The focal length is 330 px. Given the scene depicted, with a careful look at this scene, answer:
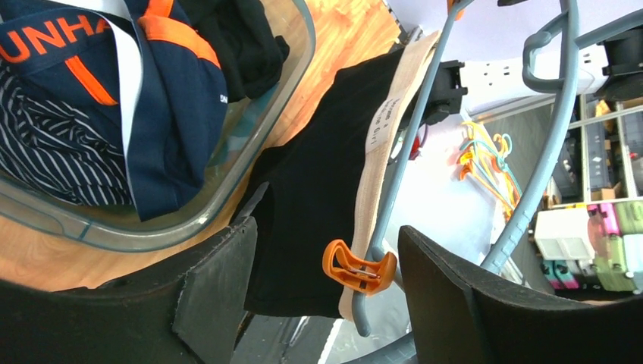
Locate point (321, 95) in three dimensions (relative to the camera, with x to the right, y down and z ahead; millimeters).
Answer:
(-10, -143, 523)

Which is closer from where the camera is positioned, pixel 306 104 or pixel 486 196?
pixel 306 104

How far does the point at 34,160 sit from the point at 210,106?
13.7cm

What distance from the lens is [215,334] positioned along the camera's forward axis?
0.317 feet

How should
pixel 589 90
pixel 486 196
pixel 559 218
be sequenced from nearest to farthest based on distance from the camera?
1. pixel 589 90
2. pixel 486 196
3. pixel 559 218

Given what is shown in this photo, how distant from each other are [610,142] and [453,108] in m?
5.23

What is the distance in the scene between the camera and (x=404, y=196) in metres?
0.63

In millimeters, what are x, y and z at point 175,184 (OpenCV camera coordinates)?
(-127, -1, 273)

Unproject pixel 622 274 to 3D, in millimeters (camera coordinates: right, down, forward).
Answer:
(3085, 934, 3376)

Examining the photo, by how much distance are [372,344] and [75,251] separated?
0.41 m

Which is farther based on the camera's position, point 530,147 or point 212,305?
point 530,147

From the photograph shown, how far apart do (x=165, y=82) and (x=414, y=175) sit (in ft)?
1.67

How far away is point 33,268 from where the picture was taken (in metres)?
0.26

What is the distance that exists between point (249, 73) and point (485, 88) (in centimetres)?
36.3

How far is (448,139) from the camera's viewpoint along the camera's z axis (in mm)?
792

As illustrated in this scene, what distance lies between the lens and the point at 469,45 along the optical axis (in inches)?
30.75

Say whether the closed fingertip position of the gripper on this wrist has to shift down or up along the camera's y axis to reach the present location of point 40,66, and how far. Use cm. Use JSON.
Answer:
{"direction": "up", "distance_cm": 9.8}

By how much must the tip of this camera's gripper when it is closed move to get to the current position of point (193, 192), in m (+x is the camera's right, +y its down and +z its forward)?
(-0.112, -0.012, 0.127)

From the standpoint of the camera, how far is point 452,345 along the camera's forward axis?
0.263ft

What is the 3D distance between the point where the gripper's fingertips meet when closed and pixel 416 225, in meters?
0.52

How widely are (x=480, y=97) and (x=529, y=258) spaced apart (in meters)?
3.78

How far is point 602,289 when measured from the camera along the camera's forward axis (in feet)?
11.95

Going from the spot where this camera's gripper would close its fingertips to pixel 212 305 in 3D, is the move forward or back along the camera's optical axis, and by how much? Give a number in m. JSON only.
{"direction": "back", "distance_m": 0.056}

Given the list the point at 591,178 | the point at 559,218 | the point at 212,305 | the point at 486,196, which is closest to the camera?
the point at 212,305

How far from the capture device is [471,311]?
7.0 centimetres

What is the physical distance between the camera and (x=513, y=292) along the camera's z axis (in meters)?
0.07

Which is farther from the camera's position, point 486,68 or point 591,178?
point 591,178
